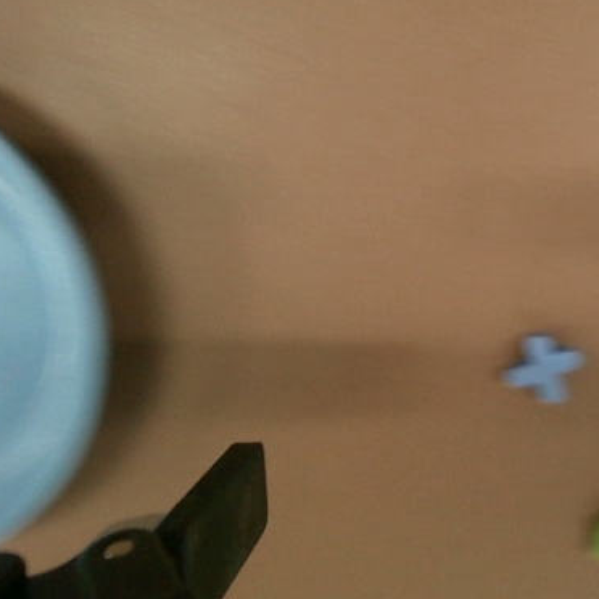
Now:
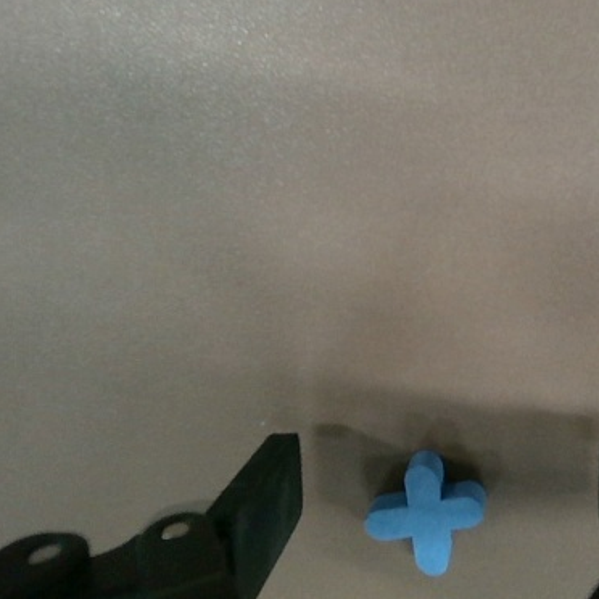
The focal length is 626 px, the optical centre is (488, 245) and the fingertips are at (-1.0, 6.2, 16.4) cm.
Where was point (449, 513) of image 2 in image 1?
[560, 363]
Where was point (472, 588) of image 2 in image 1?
[587, 409]
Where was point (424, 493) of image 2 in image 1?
[539, 352]
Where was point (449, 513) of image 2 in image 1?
[560, 363]
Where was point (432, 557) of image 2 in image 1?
[550, 393]
